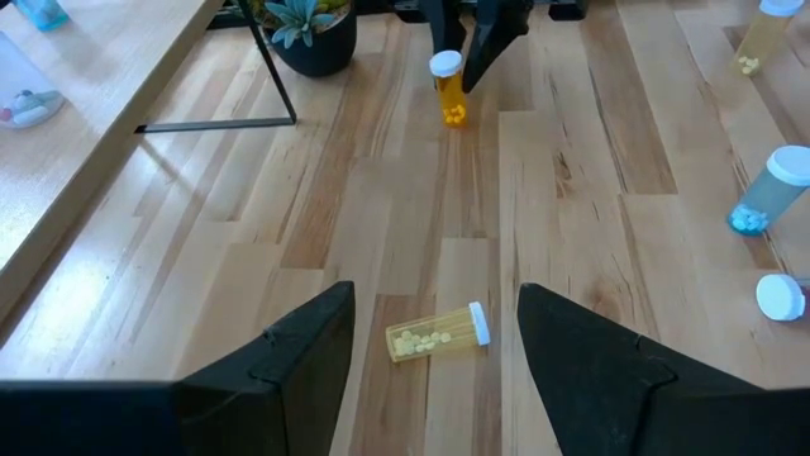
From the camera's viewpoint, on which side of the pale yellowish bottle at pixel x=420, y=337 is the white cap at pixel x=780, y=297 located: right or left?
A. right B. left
A.
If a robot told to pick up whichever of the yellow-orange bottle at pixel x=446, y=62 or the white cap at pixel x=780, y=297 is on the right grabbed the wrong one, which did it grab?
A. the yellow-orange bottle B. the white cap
A.
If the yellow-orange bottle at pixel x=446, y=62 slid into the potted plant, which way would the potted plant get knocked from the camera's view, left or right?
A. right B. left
B.
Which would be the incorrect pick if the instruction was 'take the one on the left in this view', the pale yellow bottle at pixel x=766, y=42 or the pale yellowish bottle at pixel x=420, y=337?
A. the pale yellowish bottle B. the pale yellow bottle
B.
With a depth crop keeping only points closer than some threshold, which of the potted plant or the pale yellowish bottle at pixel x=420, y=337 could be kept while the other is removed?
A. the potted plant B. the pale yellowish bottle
B.
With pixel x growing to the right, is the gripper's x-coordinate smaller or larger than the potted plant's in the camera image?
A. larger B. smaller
A.
